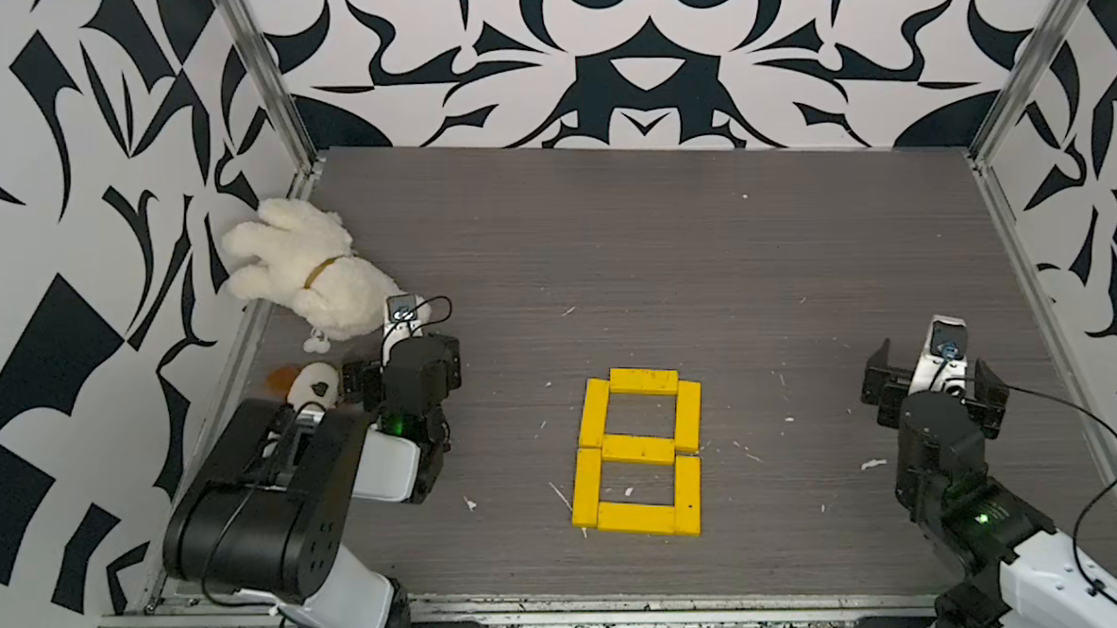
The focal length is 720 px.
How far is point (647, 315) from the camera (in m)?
1.03
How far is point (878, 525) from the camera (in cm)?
84.5
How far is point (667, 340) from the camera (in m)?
1.02
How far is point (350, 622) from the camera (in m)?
0.60
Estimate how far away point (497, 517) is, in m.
0.85
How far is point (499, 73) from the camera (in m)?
1.15
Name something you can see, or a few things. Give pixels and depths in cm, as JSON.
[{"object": "yellow block", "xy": [687, 474], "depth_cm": 87.7}, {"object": "yellow block front edge", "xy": [617, 518], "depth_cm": 84.5}]
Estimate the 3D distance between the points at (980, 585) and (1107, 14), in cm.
80.9
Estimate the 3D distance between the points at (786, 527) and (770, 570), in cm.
5.4
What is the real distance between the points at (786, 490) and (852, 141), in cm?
64.4
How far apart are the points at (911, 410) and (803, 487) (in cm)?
28.1
